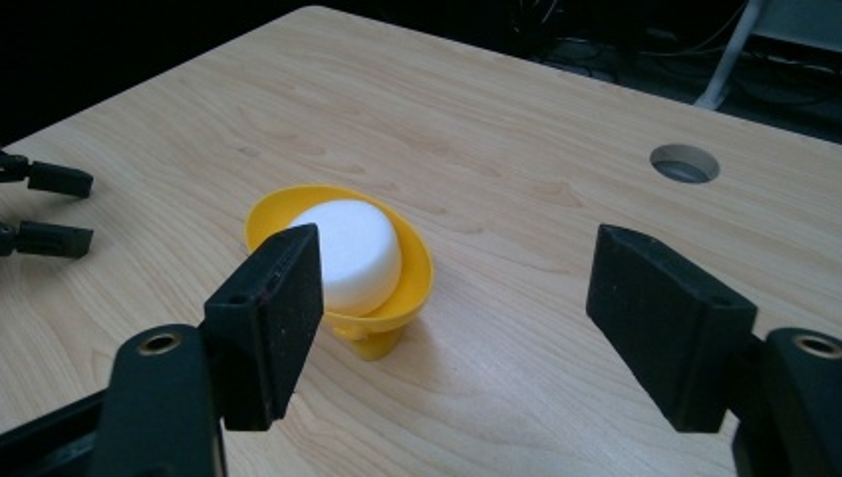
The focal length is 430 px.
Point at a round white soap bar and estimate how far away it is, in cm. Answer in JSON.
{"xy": [358, 239], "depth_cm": 22.6}
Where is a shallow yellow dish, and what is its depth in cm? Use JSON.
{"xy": [372, 332], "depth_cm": 21.7}
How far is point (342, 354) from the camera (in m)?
0.25
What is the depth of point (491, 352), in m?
0.24
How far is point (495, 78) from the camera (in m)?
0.45
